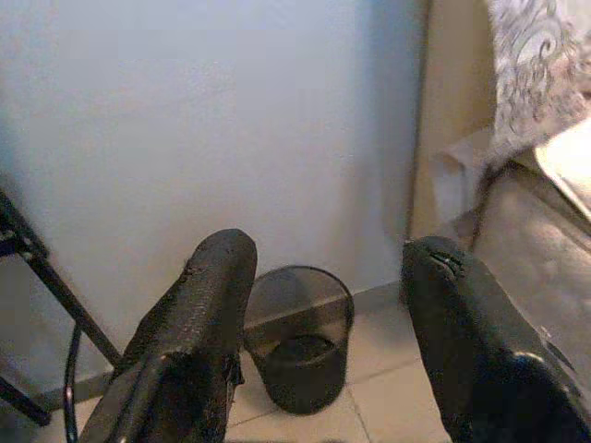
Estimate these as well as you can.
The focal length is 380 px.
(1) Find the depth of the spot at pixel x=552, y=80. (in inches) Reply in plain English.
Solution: It's roughly 17.8 inches from the lens.
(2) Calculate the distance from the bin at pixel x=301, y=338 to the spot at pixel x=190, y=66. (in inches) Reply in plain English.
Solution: They're about 24.6 inches apart.
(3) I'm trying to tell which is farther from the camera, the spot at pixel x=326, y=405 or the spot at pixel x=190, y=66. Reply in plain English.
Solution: The spot at pixel x=326, y=405 is the more distant one.
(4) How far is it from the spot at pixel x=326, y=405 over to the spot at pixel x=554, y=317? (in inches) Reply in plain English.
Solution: About 19.5 inches apart.
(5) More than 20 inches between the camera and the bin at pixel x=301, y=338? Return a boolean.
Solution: true
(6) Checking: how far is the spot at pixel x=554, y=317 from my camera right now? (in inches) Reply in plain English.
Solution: It's about 20.0 inches away.
